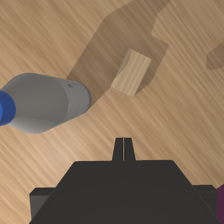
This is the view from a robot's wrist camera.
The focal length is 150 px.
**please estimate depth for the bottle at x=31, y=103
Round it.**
around 15 centimeters

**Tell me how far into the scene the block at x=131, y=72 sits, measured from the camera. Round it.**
around 24 centimeters

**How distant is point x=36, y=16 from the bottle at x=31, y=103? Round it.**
around 23 centimeters

